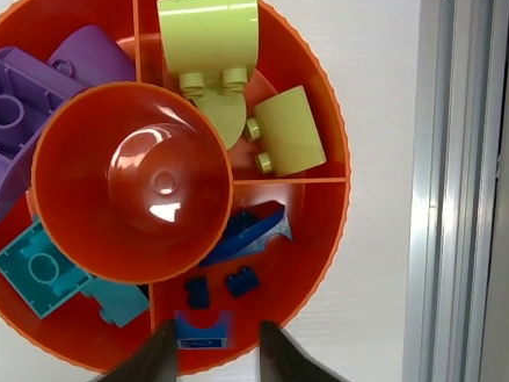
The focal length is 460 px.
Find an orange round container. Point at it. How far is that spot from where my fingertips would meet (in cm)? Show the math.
Where the fingertips would meet: at (217, 326), depth ≈ 14.9 cm
Orange round container: at (100, 156), depth ≈ 18.2 cm
Ahead = object depth - fingertip depth = 18.2 - 14.9 = 3.3 cm
Right of the fingertips ≈ -4.8 cm
Down from the fingertips ≈ -6.3 cm
Straight-line distance = √(ahead² + right² + down²) = √(3.3² + (-4.8)² + (-6.3)²) = 8.6 cm
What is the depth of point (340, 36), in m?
0.243
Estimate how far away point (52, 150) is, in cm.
14.4
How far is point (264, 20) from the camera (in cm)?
15.9
